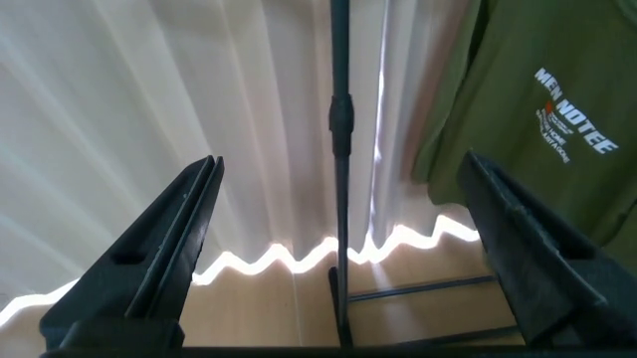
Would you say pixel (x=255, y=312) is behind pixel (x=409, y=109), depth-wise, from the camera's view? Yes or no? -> yes
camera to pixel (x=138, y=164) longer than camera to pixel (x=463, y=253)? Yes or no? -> no
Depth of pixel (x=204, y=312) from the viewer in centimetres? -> 108.4 centimeters
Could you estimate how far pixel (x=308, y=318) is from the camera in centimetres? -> 103.9 centimeters
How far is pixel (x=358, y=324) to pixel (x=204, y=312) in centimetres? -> 51.0 centimeters
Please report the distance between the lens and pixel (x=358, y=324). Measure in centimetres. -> 101.1 centimeters
